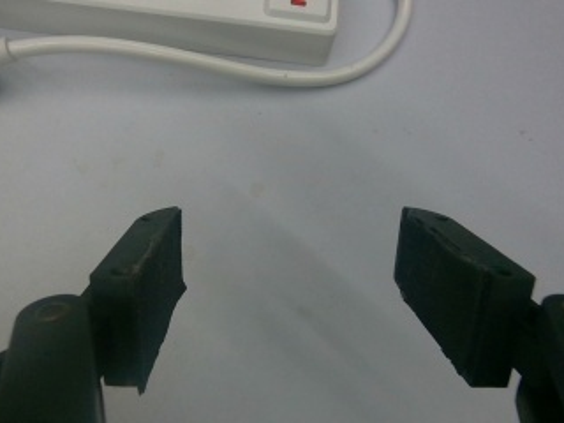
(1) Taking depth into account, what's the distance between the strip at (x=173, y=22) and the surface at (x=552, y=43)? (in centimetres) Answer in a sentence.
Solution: A string stretched from the strip at (x=173, y=22) to the surface at (x=552, y=43) would measure 19.2 cm.
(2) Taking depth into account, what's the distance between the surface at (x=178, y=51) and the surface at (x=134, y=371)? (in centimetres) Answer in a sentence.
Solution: A string stretched from the surface at (x=178, y=51) to the surface at (x=134, y=371) would measure 14.0 cm.
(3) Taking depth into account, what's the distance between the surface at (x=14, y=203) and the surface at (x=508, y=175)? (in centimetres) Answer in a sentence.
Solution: A string stretched from the surface at (x=14, y=203) to the surface at (x=508, y=175) would measure 22.9 cm.
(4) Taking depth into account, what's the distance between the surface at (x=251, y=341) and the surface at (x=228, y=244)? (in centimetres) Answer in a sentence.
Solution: A string stretched from the surface at (x=251, y=341) to the surface at (x=228, y=244) would measure 4.3 cm.
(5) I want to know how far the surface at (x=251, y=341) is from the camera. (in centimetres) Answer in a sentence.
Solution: The surface at (x=251, y=341) is at a depth of 16.2 cm.
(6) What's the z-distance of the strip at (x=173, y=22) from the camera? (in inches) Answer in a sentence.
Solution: In this image, the depth of the strip at (x=173, y=22) is roughly 6.5 in.
